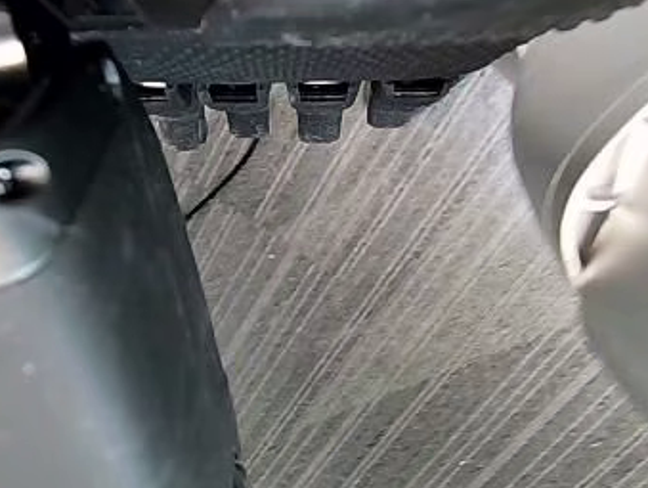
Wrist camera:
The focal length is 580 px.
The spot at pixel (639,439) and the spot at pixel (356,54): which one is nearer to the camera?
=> spot at pixel (356,54)
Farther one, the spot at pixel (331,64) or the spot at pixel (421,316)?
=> spot at pixel (421,316)
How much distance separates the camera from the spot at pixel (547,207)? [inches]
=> 7
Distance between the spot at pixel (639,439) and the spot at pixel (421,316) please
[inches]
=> 11
